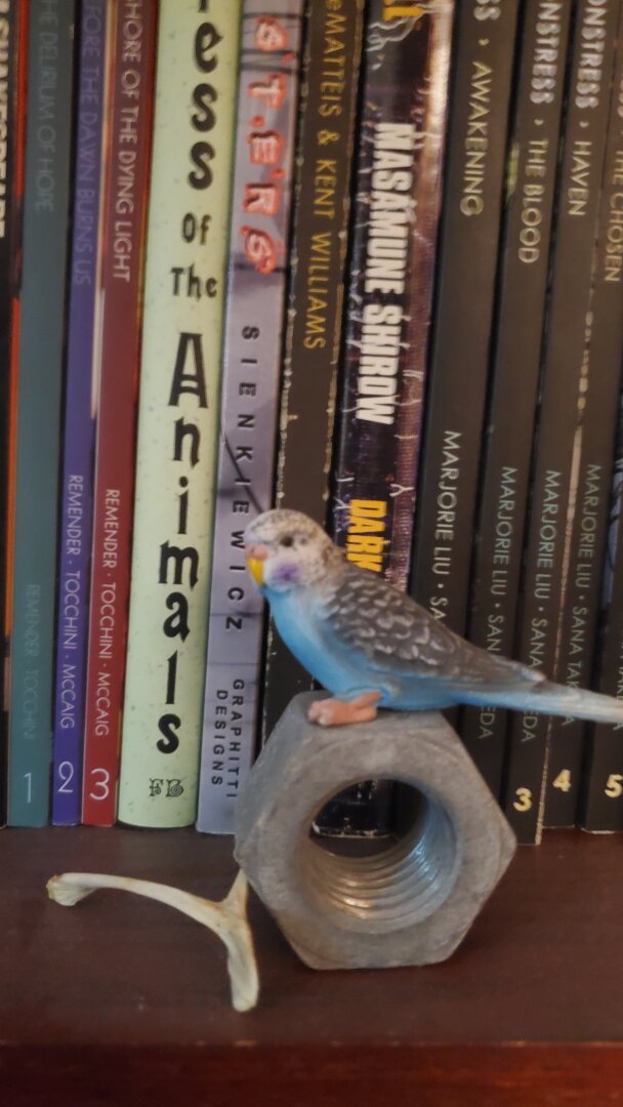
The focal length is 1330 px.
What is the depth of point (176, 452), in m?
0.324
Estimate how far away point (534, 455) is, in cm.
32.9
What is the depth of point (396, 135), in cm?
30.9
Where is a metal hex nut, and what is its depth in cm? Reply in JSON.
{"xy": [382, 884], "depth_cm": 31.1}
